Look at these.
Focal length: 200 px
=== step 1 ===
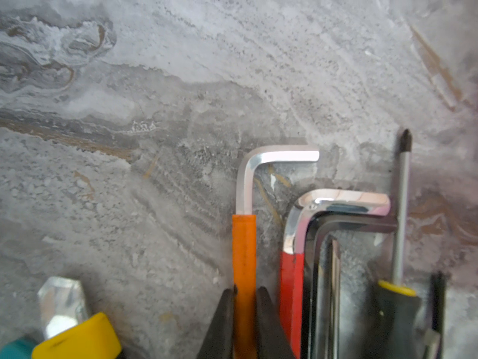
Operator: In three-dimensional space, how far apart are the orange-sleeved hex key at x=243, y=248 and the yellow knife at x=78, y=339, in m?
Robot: ~0.078 m
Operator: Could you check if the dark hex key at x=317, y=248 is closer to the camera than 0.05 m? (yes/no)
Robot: no
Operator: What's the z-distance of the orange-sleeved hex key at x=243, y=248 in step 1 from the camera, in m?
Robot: ~0.091 m
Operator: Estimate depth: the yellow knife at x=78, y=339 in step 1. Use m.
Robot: ~0.085 m
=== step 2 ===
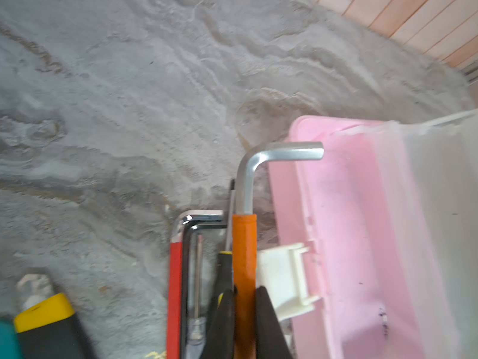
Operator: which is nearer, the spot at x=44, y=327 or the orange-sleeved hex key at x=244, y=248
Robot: the orange-sleeved hex key at x=244, y=248
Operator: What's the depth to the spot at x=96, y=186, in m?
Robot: ~0.190 m
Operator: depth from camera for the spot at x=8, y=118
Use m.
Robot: ~0.182 m
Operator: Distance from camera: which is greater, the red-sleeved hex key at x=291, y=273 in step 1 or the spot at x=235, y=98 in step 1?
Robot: the spot at x=235, y=98 in step 1
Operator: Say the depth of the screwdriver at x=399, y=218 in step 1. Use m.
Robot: ~0.099 m
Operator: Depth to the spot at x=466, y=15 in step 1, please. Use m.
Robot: ~0.118 m
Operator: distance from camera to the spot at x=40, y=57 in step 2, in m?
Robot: ~0.202 m
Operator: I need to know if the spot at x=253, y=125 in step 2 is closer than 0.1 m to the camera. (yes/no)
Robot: no
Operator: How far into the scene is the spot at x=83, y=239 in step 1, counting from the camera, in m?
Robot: ~0.101 m
